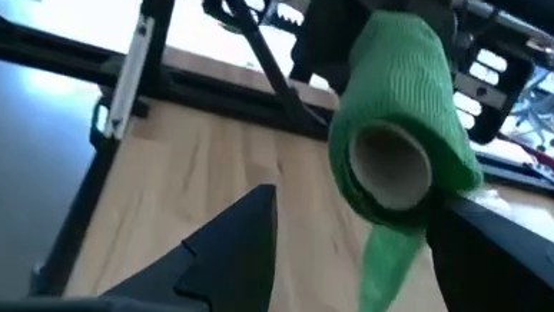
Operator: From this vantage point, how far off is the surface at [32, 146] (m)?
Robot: The surface at [32, 146] sits about 1.537 m away.
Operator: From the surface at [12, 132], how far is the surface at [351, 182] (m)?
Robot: roughly 1.703 m
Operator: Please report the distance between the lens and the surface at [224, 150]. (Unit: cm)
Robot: Roughly 57.1 cm from the viewpoint.
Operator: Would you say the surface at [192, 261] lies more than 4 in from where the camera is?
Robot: no
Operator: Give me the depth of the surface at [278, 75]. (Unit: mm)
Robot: Somewhere near 605 mm.
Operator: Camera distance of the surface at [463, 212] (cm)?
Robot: Maybe 8.7 cm.
